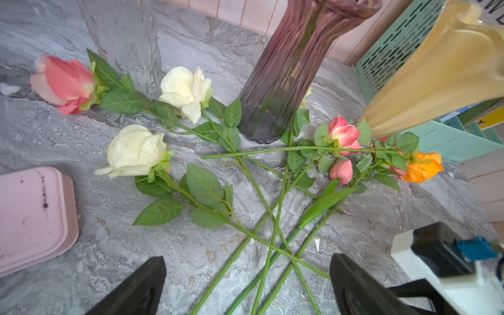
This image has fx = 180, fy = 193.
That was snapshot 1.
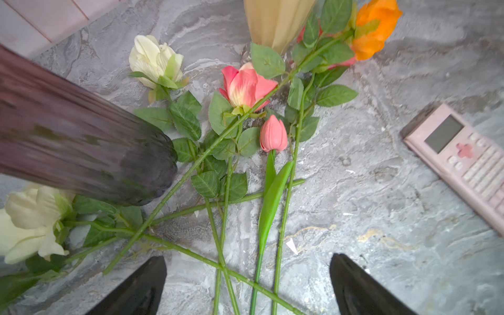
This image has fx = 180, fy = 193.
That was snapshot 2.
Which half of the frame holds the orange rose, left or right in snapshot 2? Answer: right
